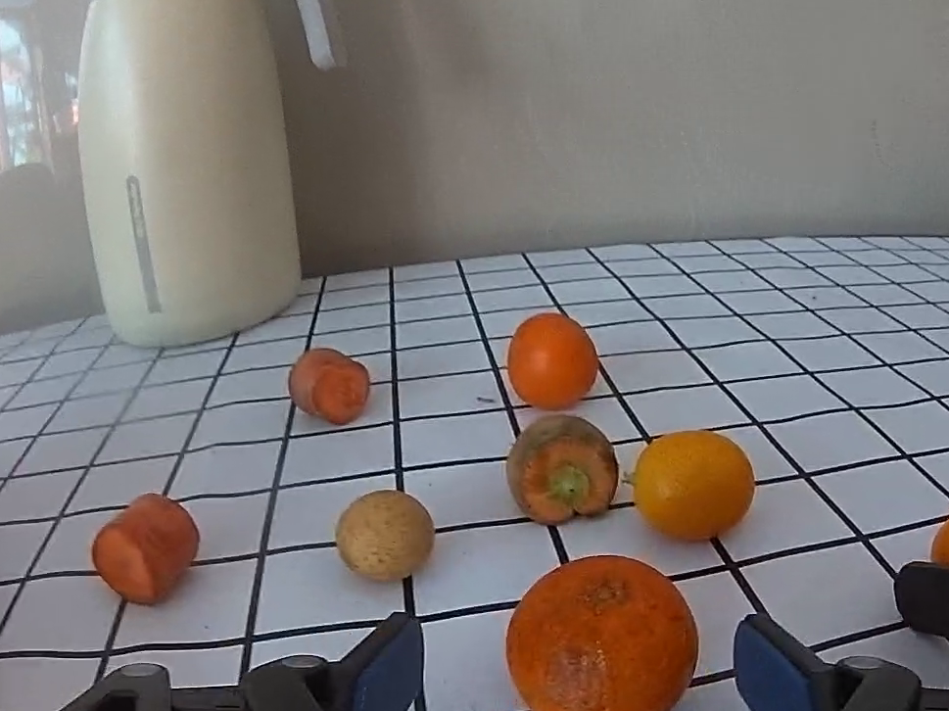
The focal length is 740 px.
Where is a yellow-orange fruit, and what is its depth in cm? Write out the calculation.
Pixel: (693, 483)
Opposite edges: (632, 501), (753, 470)
Size in pixels = √((753 − 632)² + (501 − 470)²) = 125 px
True size ≈ 3.8 cm
Depth = focal length × true size / size in pixels = 740 × 3.8 / 125 = 22.5 cm
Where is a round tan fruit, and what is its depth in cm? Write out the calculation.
Pixel: (385, 535)
Opposite edges: (334, 536), (435, 536)
Size in pixels = 435 − 334 = 101 px
True size ≈ 3.0 cm
Depth = focal length × true size / size in pixels = 740 × 3.0 / 101 = 22.0 cm
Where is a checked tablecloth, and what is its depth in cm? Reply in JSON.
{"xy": [875, 383], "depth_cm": 32.9}
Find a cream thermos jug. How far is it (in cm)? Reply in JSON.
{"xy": [189, 138], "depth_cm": 33.4}
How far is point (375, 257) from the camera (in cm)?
52.8
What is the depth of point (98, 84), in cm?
30.9
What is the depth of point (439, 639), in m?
0.192
